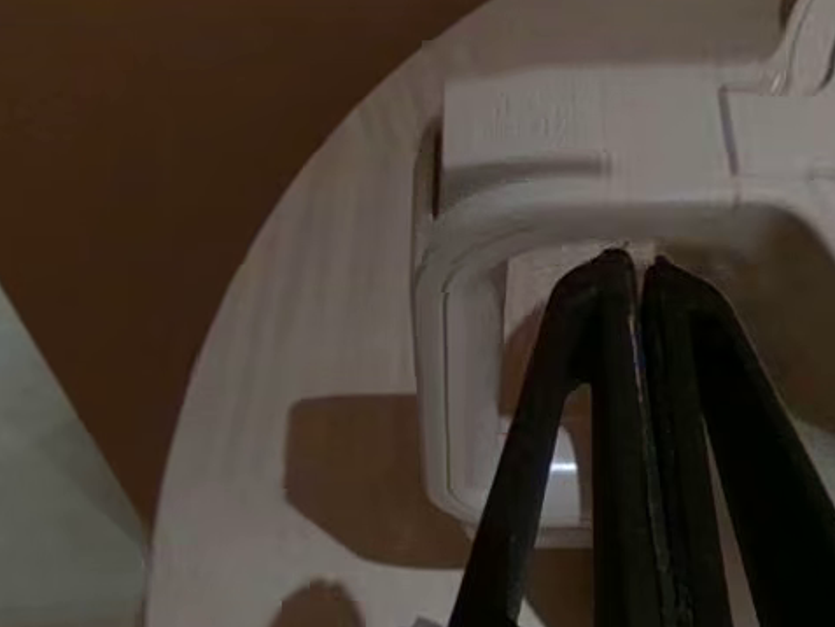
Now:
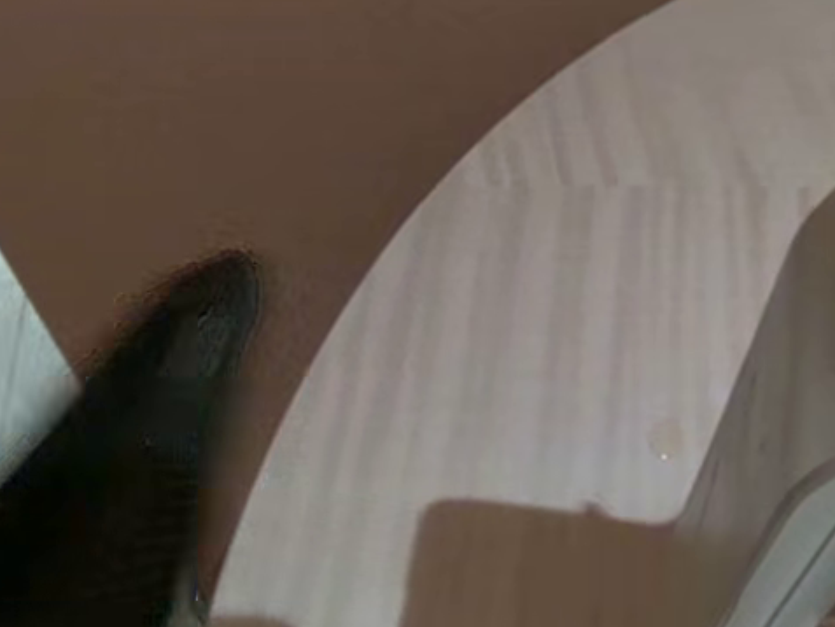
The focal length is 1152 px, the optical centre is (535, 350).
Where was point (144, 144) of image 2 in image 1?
[88, 134]
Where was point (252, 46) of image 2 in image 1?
[176, 44]
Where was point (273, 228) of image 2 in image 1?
[205, 202]
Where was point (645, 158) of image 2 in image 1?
hidden
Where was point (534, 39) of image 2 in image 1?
[412, 27]
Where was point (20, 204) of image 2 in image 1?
out of view
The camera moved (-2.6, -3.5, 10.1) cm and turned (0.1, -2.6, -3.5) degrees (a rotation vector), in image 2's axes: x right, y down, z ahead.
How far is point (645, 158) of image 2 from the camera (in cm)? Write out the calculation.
Match in image 1: hidden, so can't triangulate
Depth by eye ≈ 33.7 cm
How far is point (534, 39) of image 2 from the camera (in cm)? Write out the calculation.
Match in image 1: (412, 27)
Lens distortion: small
Corrected for the turn = (412, 27) rotated by (-0.1, 2.6, 3.5) degrees = (484, 25)
Parallax in x = 484 - 534 = -50 px
Pixels from centre = 484 - 535 = -51 px
Depth = (focal length · move right - pixels from centre · move ahead) / parallax = (1152 · (-2.6) - (-51) · 10.1) / (-50) = (-2995.2 - (-515.1)) / (-50) = -2480.1 / (-50) = 49.6 cm
